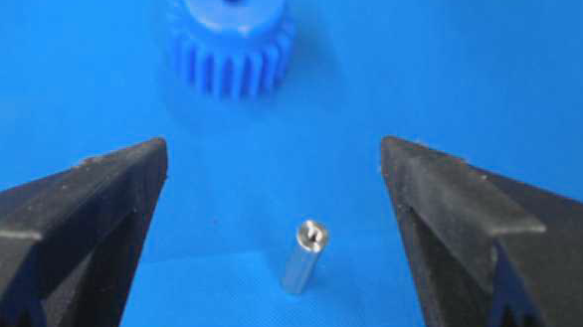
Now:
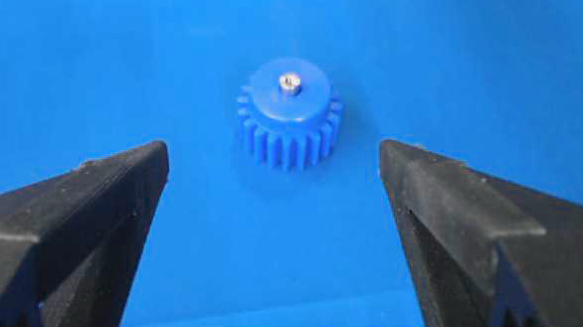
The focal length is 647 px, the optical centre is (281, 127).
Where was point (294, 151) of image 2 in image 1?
[238, 75]
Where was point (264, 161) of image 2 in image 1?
[199, 86]
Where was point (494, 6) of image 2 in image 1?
out of view
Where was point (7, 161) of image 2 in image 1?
out of view
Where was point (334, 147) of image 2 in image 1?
[283, 73]
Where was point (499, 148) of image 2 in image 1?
[472, 82]
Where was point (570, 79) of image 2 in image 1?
[547, 11]
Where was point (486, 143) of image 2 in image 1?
[457, 76]
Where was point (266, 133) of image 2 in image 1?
[203, 52]
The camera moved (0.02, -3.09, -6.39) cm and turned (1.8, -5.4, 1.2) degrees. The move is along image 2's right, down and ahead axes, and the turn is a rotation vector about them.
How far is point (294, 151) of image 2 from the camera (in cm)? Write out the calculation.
Same point in image 1: (238, 75)
Lens distortion: small
With the camera's turn undone = (238, 75) rotated by (-1.8, 5.4, -1.2) degrees = (298, 96)
Disparity in y = 96 - 151 = -55 px
Pixels from centre = 96 - 127 = -31 px
Depth = (focal length · move down - pixels from centre · move ahead) / disparity = (647 · (-3.09) - (-31) · (-6.39)) / (-55) = (-1999.23 - 198.09) / (-55) = -2197.32 / (-55) = 40.0 cm
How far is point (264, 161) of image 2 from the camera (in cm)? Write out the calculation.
Same point in image 1: (199, 86)
Lens distortion: small
With the camera's turn undone = (199, 86) rotated by (-1.8, 5.4, -1.2) degrees = (260, 108)
Disparity in y = 108 - 161 = -53 px
Pixels from centre = 108 - 127 = -19 px
Depth = (focal length · move down - pixels from centre · move ahead) / disparity = (647 · (-3.09) - (-19) · (-6.39)) / (-53) = (-1999.23 - 121.41) / (-53) = -2120.64 / (-53) = 40.0 cm
